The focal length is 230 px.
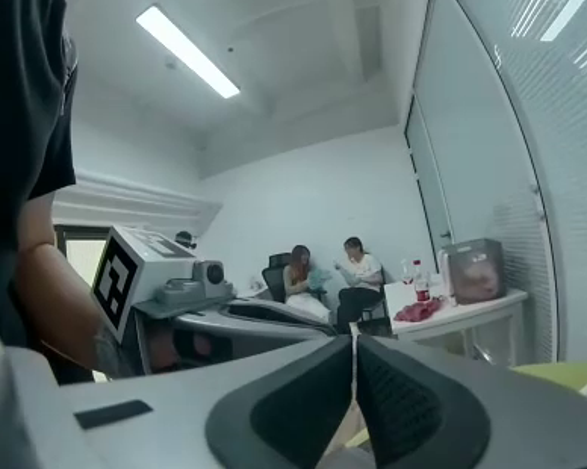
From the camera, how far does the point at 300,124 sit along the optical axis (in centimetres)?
298.0

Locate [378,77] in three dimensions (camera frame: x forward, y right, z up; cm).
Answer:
(258.4, 107.7, 217.6)

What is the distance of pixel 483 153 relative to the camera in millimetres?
782

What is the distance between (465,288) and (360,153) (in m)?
2.29

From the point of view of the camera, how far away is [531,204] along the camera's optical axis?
51.8 cm

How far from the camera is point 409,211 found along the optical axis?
2.47 meters

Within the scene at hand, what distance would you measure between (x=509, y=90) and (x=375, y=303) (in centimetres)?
221.1

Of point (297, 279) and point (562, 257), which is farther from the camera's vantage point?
point (297, 279)

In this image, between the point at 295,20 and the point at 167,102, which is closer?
the point at 295,20

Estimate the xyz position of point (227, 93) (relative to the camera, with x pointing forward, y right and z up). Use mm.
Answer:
(2075, -709, 1370)

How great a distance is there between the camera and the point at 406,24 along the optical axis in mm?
1154

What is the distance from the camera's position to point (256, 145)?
3.22m

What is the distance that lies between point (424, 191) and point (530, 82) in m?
1.94

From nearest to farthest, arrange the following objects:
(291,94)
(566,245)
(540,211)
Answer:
(566,245) < (540,211) < (291,94)

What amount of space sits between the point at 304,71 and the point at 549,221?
10.311 feet

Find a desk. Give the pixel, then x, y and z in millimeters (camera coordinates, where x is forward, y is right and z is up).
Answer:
(459, 316), at (716, 627, -341)

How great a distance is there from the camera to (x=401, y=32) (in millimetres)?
1304

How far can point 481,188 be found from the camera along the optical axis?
0.88 metres
